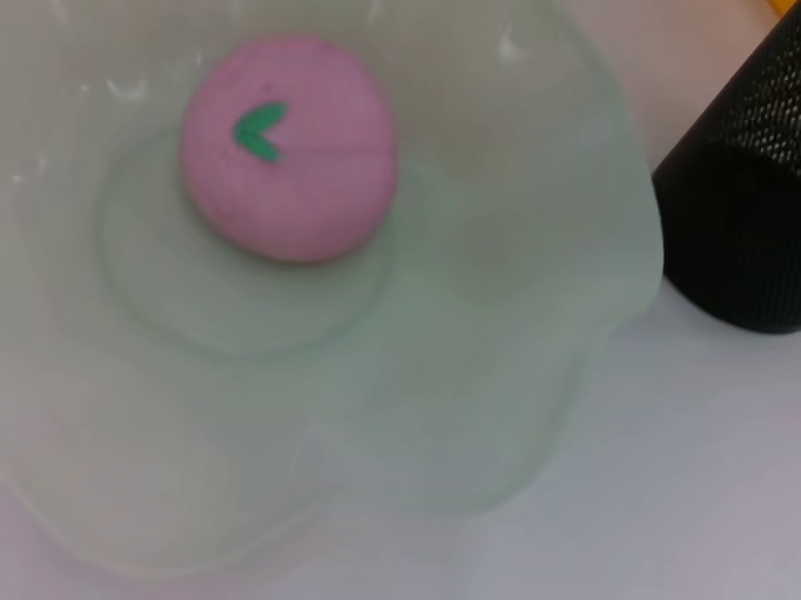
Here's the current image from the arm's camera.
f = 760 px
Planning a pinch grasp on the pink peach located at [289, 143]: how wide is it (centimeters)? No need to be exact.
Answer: roughly 6 cm
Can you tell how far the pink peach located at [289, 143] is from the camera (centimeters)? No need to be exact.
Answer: roughly 21 cm
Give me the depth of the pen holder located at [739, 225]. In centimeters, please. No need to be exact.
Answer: roughly 24 cm
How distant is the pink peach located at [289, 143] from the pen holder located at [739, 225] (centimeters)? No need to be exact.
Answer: roughly 14 cm
